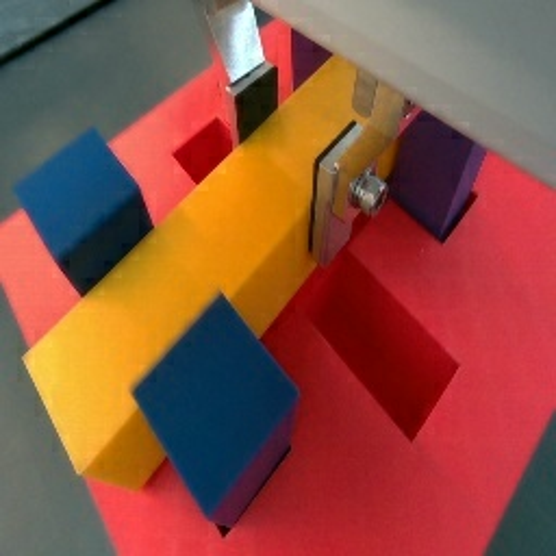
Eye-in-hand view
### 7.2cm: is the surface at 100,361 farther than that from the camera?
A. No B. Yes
B

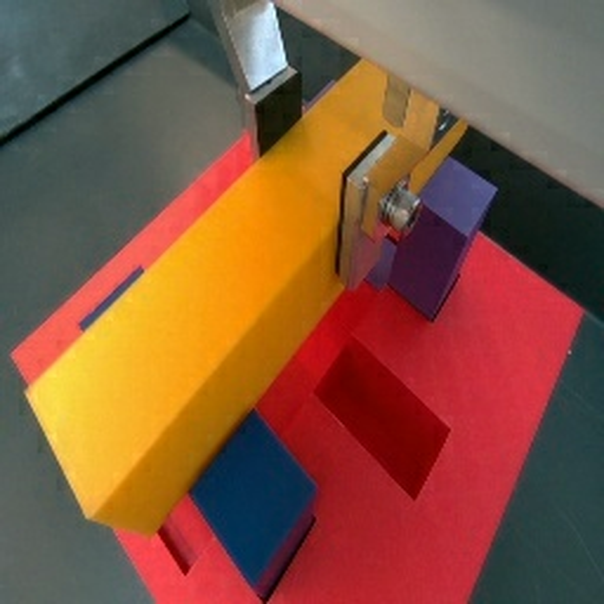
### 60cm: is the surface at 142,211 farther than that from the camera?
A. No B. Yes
A

